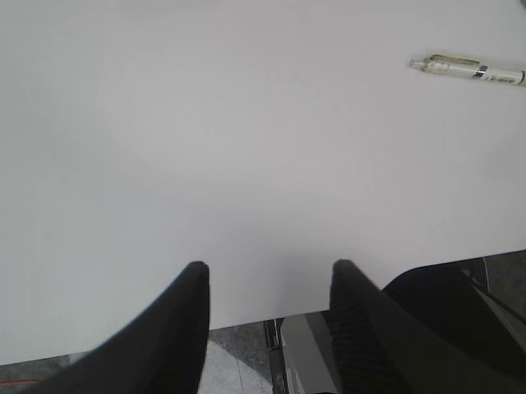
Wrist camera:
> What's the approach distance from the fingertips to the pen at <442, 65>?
Still 25.2 centimeters.
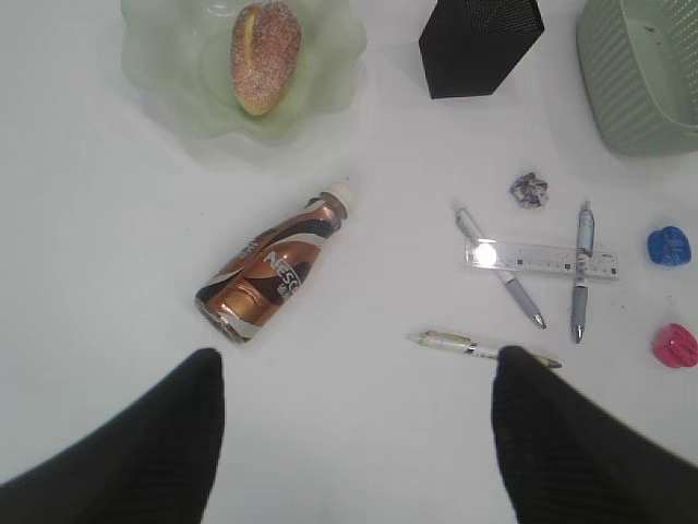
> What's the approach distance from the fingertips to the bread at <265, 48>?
Still 40.4 centimeters.
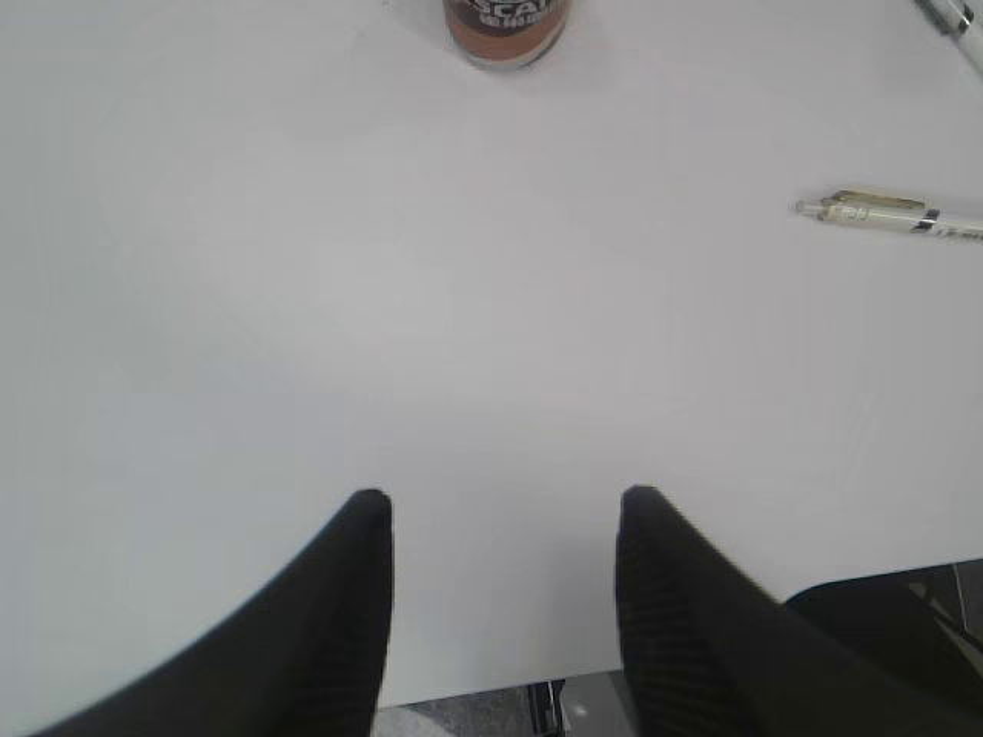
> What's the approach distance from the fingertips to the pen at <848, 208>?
Still 24.9 centimeters.
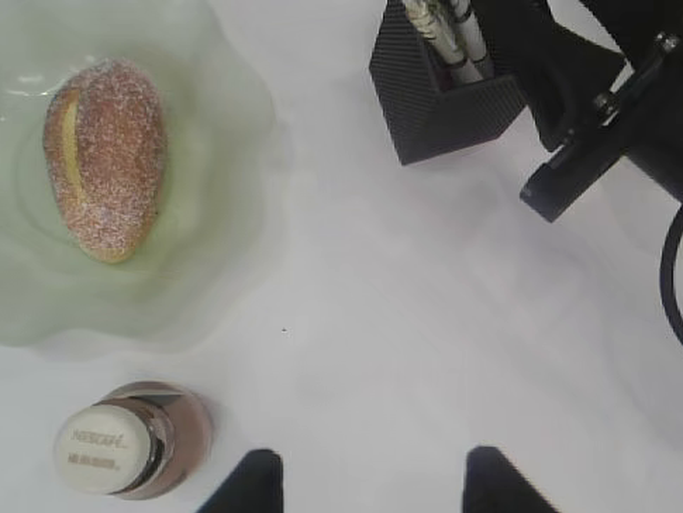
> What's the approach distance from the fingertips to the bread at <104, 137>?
Still 27.4 centimeters.
